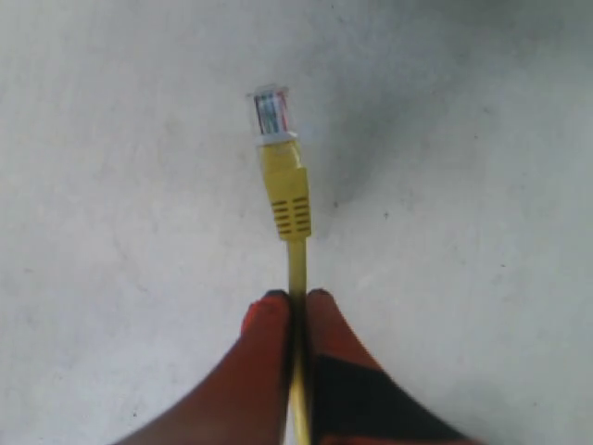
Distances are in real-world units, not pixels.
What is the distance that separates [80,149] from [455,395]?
15.6 cm

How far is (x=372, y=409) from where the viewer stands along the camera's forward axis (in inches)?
2.67

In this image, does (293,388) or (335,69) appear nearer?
(293,388)

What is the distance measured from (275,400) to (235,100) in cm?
10.5

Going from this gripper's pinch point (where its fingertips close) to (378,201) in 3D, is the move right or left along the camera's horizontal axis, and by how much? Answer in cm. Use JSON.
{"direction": "right", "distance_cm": 2.7}

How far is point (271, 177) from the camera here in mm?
112

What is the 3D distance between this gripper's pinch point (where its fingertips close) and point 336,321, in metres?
0.024

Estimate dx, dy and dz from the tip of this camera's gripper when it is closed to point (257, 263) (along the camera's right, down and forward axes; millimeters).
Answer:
(-15, -11, 37)

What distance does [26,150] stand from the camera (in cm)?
14.8

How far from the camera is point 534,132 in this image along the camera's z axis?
0.530 feet

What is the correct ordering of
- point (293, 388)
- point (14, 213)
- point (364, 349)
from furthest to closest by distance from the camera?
point (14, 213) → point (293, 388) → point (364, 349)

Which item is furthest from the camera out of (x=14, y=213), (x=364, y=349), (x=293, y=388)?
(x=14, y=213)

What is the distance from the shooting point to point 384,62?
15.5 cm

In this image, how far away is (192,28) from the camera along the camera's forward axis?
0.148 meters

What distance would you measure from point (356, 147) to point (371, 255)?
38 mm

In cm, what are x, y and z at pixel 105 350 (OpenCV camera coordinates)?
(-6.4, 5.0, 15.6)

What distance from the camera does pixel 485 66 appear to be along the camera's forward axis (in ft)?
0.518

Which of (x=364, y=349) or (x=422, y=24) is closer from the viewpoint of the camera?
(x=364, y=349)

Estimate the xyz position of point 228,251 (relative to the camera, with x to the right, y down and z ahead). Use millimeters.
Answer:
(-23, 17, 156)

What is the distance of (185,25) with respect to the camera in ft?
0.486

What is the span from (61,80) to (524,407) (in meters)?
0.197

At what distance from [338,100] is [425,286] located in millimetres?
72

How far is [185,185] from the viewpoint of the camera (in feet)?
0.501

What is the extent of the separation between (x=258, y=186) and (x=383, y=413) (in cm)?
9.9

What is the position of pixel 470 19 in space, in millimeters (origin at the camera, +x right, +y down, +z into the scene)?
(59, -62, 156)

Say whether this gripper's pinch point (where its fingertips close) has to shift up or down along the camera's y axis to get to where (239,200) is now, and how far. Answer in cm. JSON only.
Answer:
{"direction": "up", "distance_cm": 3.2}
